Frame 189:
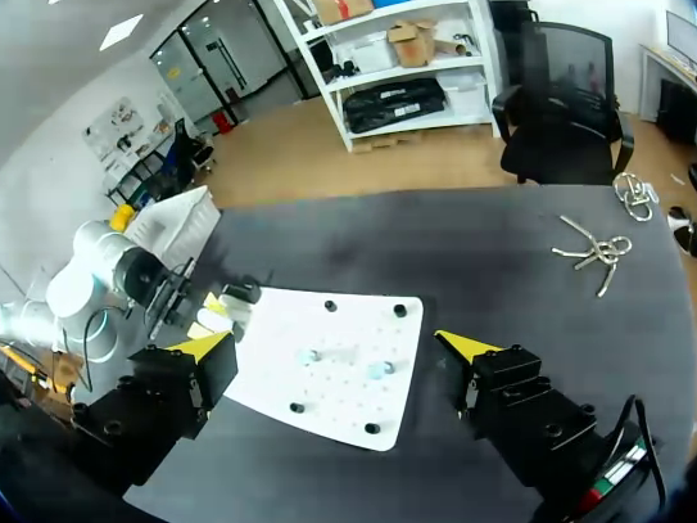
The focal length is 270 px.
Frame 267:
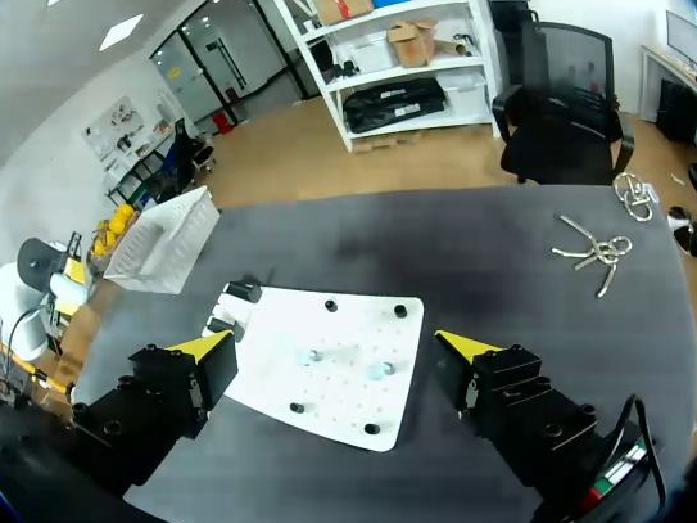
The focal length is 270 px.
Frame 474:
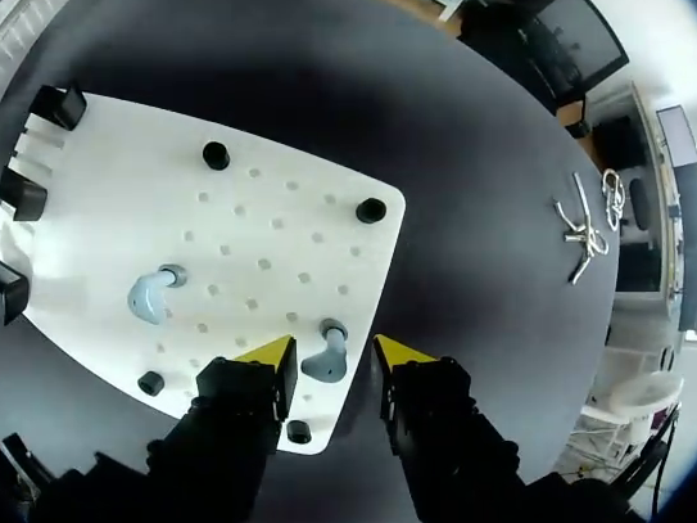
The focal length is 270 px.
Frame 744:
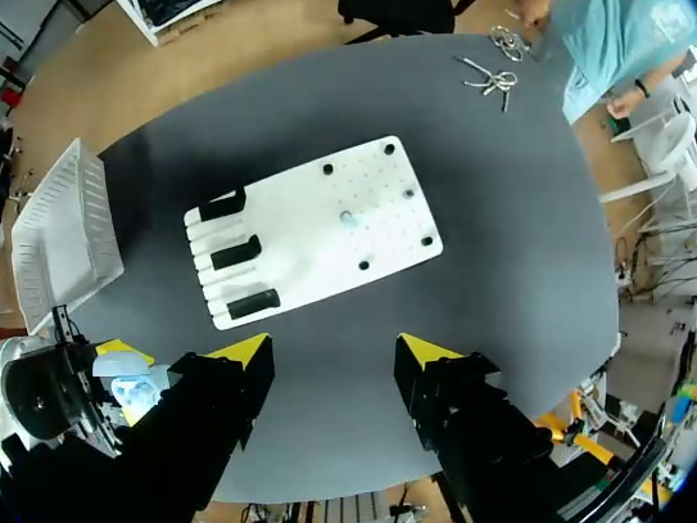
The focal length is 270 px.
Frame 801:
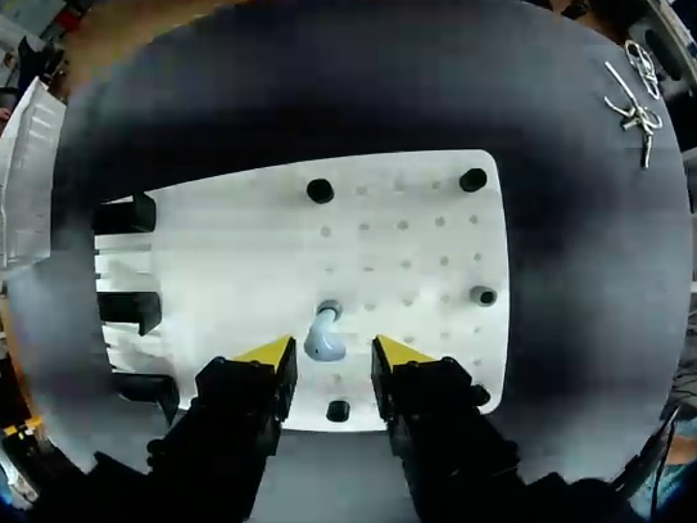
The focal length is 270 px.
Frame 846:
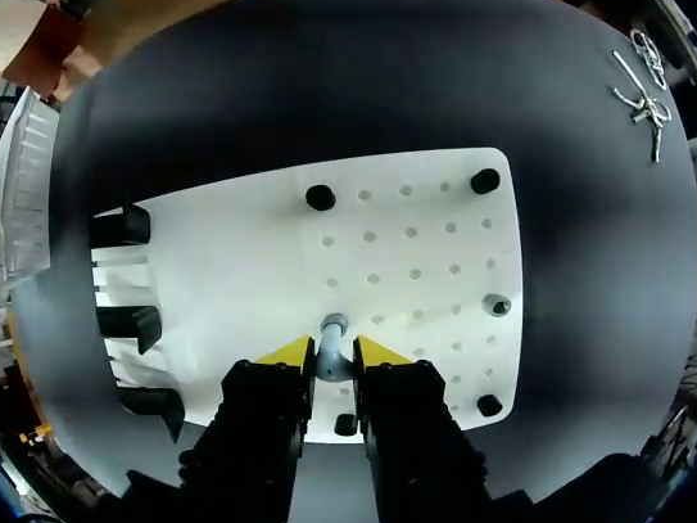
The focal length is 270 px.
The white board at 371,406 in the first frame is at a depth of 22.6cm.
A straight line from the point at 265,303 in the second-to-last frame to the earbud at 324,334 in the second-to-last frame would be 4.9cm long.
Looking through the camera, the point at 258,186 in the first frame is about 221.9cm away.
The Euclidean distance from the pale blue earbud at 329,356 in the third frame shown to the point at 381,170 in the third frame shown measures 10.3cm.
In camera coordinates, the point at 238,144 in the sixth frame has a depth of 13.9cm.
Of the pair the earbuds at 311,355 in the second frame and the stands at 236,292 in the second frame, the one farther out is the stands.
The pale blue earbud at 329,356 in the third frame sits 10.3cm from the camera.
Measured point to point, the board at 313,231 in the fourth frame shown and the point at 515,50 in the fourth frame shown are 52.0cm apart.
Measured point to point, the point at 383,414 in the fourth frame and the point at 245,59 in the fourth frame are 157.0cm apart.
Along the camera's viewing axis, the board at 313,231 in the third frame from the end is 31.2cm out.
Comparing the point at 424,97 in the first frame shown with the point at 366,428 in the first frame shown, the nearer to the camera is the point at 366,428 in the first frame shown.
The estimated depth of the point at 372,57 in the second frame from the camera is 132.2cm.
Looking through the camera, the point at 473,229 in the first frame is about 31.0cm away.
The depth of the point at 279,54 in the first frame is 299.0cm.
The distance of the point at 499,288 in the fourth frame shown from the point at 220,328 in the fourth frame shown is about 36.7cm.
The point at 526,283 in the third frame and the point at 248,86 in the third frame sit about 23.8cm from each other.
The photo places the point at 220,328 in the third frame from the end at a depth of 30.8cm.
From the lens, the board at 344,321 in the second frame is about 29.2cm away.
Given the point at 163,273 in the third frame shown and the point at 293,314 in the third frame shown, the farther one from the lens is the point at 293,314 in the third frame shown.
